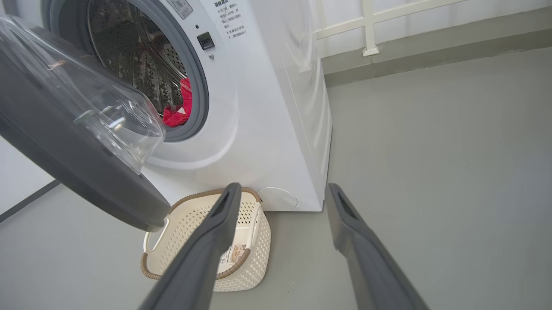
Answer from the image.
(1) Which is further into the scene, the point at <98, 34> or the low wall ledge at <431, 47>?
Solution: The low wall ledge at <431, 47>.
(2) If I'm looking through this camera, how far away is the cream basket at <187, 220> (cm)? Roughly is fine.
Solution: 60 cm.
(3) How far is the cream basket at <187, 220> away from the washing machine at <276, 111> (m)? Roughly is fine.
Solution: 0.44 m.
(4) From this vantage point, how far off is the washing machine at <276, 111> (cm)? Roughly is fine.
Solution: 36 cm.
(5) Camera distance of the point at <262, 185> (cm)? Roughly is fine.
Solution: 52 cm.
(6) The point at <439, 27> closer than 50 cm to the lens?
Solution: Nope.
